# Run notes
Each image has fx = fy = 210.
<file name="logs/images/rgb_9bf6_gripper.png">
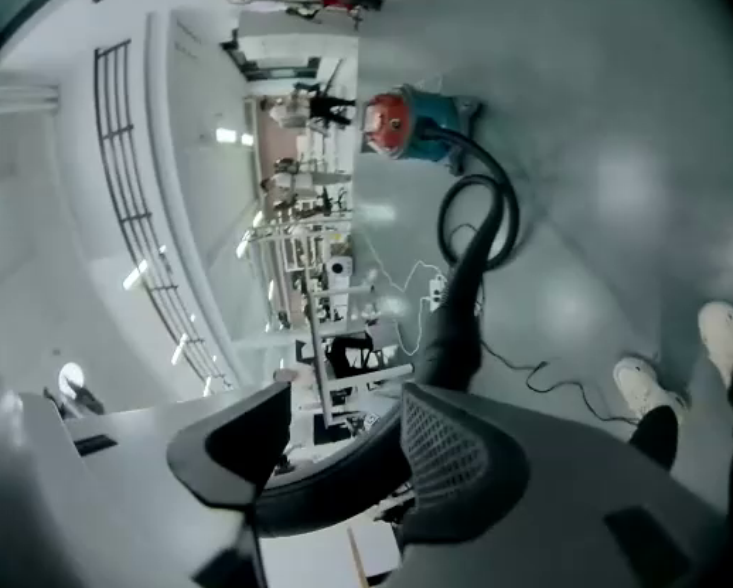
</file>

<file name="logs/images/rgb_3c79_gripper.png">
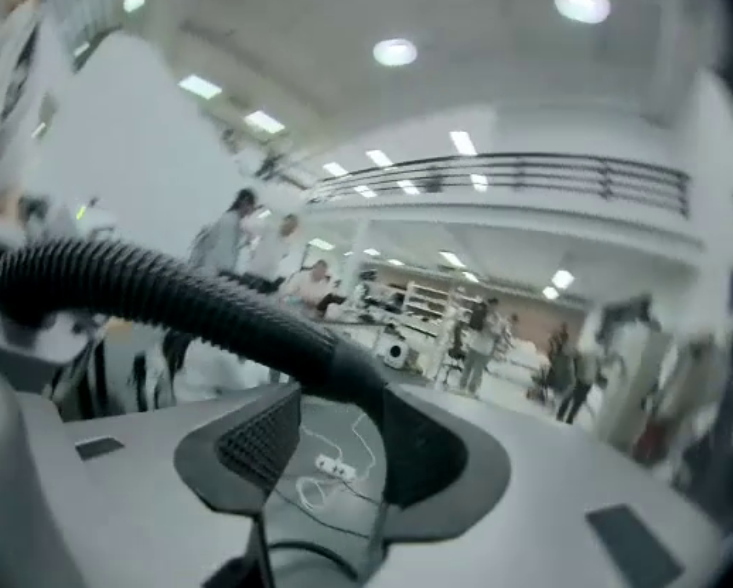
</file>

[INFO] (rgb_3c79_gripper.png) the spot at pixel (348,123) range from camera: 16 ft
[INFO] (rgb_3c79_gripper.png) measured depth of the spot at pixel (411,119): 14 ft
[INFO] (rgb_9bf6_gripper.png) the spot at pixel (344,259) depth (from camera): 11 ft
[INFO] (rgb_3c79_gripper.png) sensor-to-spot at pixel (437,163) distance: 12 ft
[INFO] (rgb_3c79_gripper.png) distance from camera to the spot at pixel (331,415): 6 ft
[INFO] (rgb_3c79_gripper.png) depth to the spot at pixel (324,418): 5 ft
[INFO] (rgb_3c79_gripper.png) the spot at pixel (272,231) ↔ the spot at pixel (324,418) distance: 7 ft
